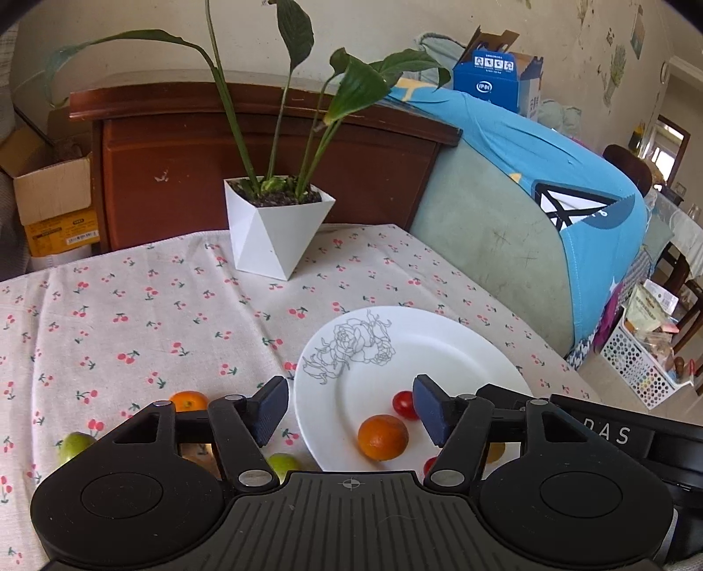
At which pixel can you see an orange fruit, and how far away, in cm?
[382,437], 17.9 cm

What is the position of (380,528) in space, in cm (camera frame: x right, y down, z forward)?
(0.5, 3.9, 4.7)

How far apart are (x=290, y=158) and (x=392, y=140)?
0.14m

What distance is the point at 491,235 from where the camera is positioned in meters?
0.42

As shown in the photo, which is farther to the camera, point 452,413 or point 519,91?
point 519,91

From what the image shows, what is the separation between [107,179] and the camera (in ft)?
0.77

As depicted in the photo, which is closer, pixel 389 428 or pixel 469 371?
pixel 389 428

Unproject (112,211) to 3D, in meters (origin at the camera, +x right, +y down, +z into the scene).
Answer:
(-0.242, -0.093, 0.255)

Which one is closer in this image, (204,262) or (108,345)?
(108,345)

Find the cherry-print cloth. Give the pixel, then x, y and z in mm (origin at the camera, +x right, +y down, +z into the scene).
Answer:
[131, 307], at (-190, 3, 235)

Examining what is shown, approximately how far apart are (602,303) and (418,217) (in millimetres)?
319

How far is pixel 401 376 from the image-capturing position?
25.4cm

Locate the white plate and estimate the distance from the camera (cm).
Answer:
(439,346), 29.0 cm

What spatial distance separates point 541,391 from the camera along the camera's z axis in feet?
0.91

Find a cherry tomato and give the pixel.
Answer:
(404, 405)

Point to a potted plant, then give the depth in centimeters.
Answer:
(276,229), 27.6 centimeters

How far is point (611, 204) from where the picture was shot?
278mm

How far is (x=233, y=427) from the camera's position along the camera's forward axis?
0.08 meters

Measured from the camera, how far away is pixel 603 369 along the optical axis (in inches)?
36.78

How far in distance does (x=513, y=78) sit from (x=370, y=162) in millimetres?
338

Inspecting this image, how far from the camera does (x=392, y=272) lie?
1.258 feet

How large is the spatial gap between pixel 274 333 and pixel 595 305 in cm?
36.8
